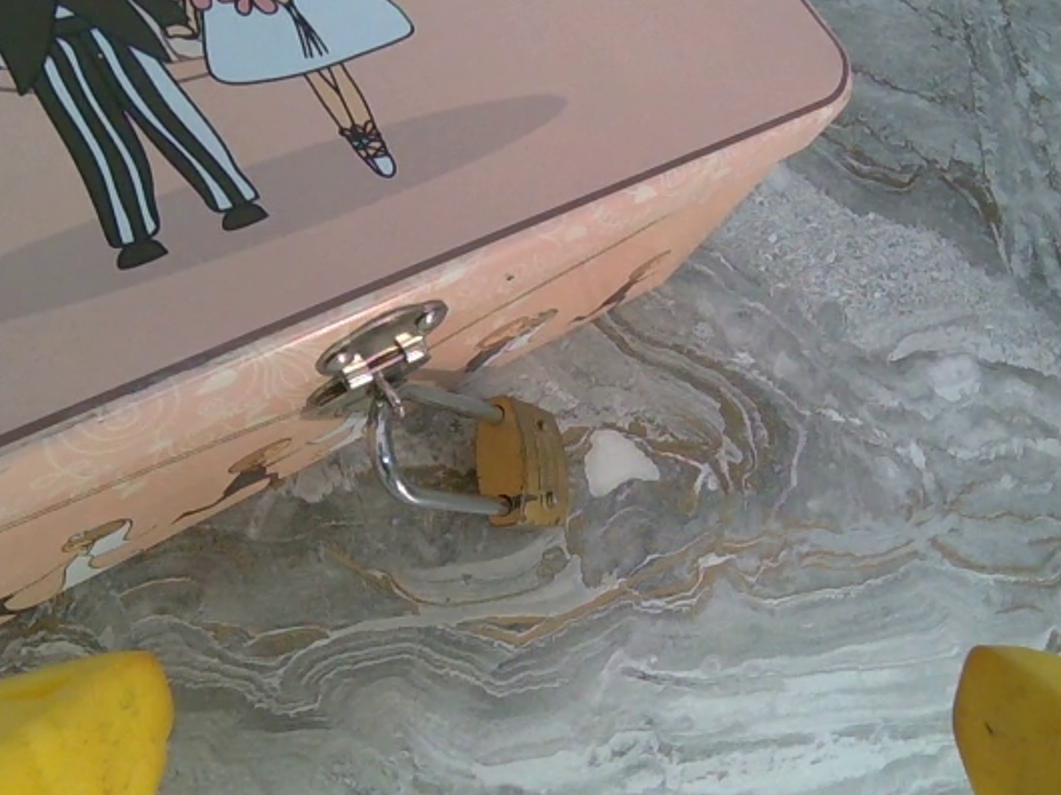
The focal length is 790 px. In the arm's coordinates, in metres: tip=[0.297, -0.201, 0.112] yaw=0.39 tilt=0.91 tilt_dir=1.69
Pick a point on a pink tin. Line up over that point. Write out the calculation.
Pink tin: pixel (461, 99)
Going straight down, the gripper lands at: (420, 719)
Error right in the image ≈ -0.015 m, after correcting for the viewing angle (in raw pixels, the point is right of the landing spot)
Error up in the image ≈ 0.095 m
Image right, in the arm's axes = (cos(yaw), sin(yaw)) = (cos(0.39), sin(0.39)) = (0.925, 0.380)
Image up, in the arm's axes = (-sin(yaw), cos(yaw)) = (-0.380, 0.925)
Move = error right × image right + error up × image up = -0.015 × (0.925, 0.380) + 0.095 × (-0.380, 0.925) = (-0.050, 0.082) m
New position = tip + move = (0.297, -0.201) + (-0.050, 0.082) = (0.247, -0.119) m
Length of the move = √((-0.050)² + 0.082²) = 0.096 m
Lined up before the move (within 0.02 m)? 0.096 ≥ 0.02, so no
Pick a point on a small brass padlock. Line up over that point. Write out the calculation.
Small brass padlock: pixel (523, 463)
Going straight down, the gripper lands at: (420, 719)
Error right in the image ≈ 0.015 m
Error up in the image ≈ 0.053 m
Image right, in the arm's axes = (cos(yaw), sin(yaw)) = (cos(0.39), sin(0.39)) = (0.925, 0.380)
Image up, in the arm's axes = (-sin(yaw), cos(yaw)) = (-0.380, 0.925)
Move = error right × image right + error up × image up = 0.015 × (0.925, 0.380) + 0.053 × (-0.380, 0.925) = (-0.006, 0.055) m
New position = tip + move = (0.297, -0.201) + (-0.006, 0.055) = (0.291, -0.146) m
Length of the move = √((-0.006)² + 0.055²) = 0.055 m
Lined up before the move (within 0.02 m)? 0.055 ≥ 0.02, so no
